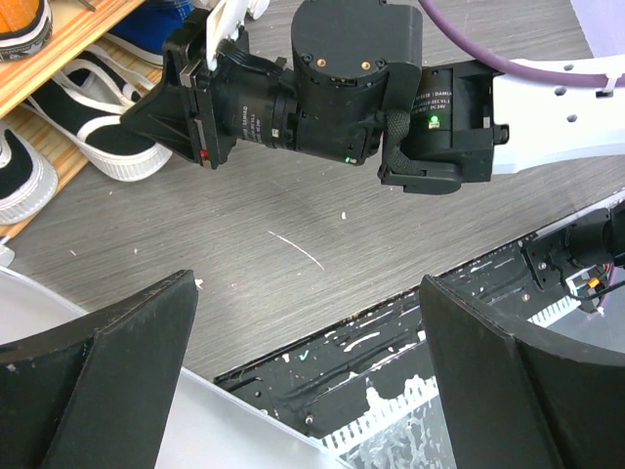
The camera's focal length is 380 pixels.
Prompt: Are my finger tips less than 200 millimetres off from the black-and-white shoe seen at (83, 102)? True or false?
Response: False

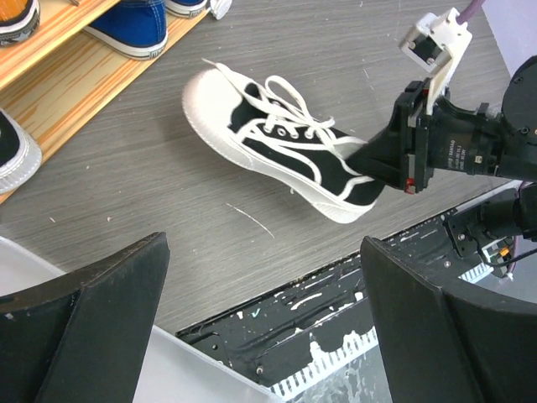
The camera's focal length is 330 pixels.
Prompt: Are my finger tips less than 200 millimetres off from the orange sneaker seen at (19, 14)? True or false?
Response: False

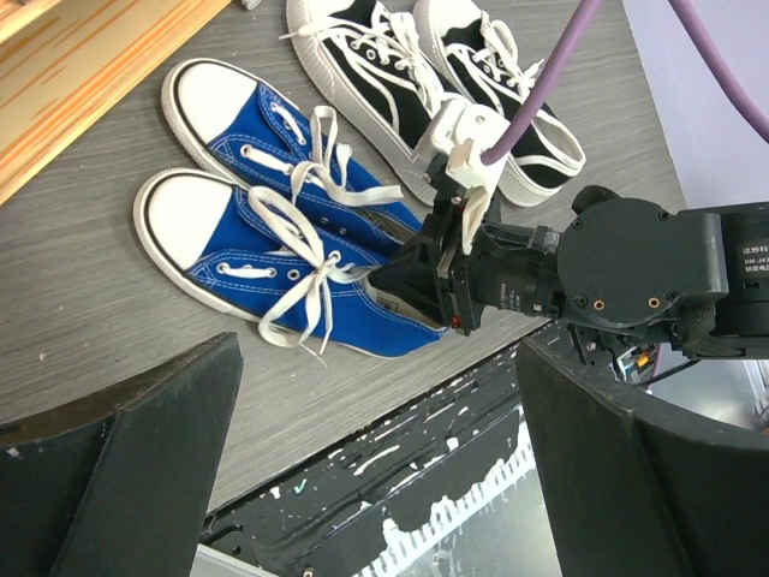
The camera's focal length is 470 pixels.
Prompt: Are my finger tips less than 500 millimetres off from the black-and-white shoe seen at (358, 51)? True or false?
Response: True

